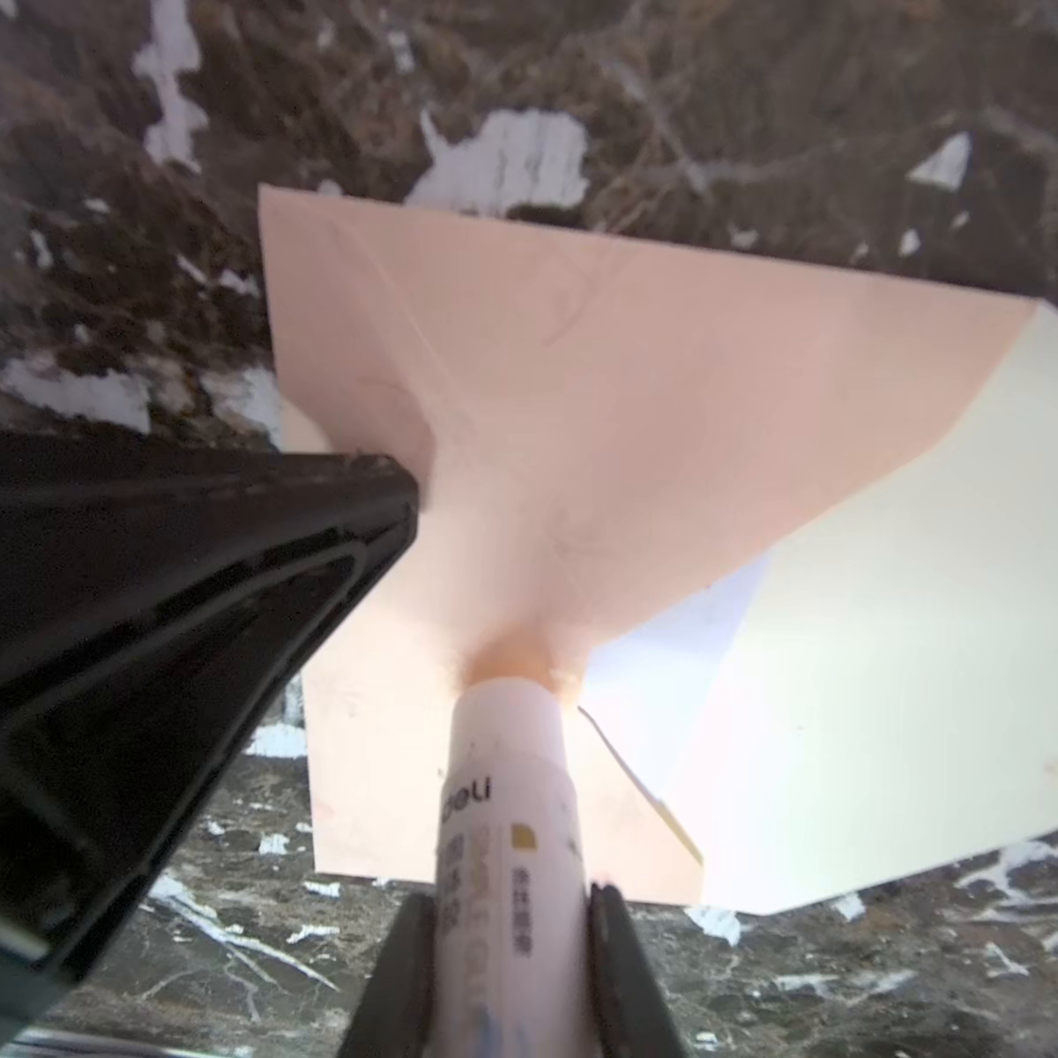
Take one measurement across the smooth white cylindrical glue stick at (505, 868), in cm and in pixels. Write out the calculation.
True span ≈ 2.2 cm
Opposite edges: (437, 868), (583, 868)
Apparent span = 583 - 437 = 146 px
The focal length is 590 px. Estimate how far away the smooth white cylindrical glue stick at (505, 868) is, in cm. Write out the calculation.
Distance = focal length · true span / apparent span = 590 · 2.2 / 146 = 8.9 cm
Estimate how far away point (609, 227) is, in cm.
8.6
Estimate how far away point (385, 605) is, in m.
0.12
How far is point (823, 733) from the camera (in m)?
0.14
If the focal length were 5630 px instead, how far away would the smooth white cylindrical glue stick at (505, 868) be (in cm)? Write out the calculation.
Distance = focal length · true span / apparent span = 5630 · 2.2 / 146 = 84.8 cm
